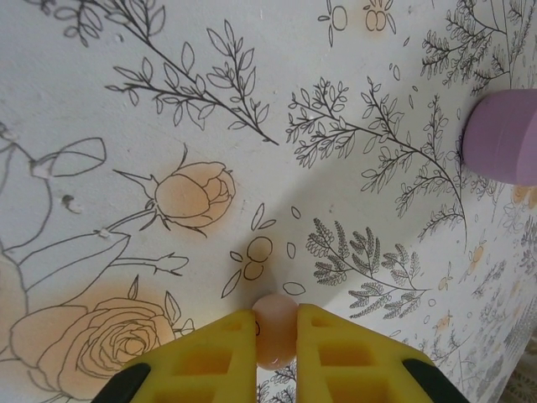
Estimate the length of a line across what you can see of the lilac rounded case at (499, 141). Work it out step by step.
Actual span ≈ 3.7 cm
Edge pixels: (499, 91), (499, 180)
Apparent span = 180 − 91 = 89 px
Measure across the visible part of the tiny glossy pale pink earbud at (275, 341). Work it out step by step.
Actual span ≈ 2.0 cm
Edge pixels: (275, 294), (275, 369)
Apparent span = 369 − 294 = 75 px
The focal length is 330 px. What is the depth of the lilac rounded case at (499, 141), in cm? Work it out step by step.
Distance = focal length × actual span / apparent span = 330 × 3.7 / 89 = 13.7 cm
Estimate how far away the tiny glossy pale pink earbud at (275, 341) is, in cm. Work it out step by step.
Distance = focal length × actual span / apparent span = 330 × 2.0 / 75 = 8.8 cm
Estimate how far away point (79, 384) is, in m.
0.072
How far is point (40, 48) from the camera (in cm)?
5.0
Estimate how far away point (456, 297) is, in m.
0.206
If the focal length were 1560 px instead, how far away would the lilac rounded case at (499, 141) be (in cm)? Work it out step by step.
Distance = focal length × actual span / apparent span = 1560 × 3.7 / 89 = 64.9 cm
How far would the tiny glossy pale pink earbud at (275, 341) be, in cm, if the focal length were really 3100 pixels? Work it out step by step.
Distance = focal length × actual span / apparent span = 3100 × 2.0 / 75 = 82.7 cm
